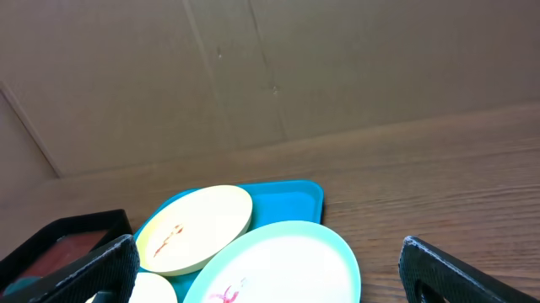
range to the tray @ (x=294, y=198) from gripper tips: 33.6 centimetres
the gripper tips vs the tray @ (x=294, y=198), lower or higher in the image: lower
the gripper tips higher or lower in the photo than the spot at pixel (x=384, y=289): higher
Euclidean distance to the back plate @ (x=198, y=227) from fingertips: 35.7 centimetres
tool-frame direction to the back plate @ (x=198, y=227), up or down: down
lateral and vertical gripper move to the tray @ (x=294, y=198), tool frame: right by 4.0 centimetres, down by 17.3 centimetres
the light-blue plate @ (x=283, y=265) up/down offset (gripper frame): down by 17.5 centimetres
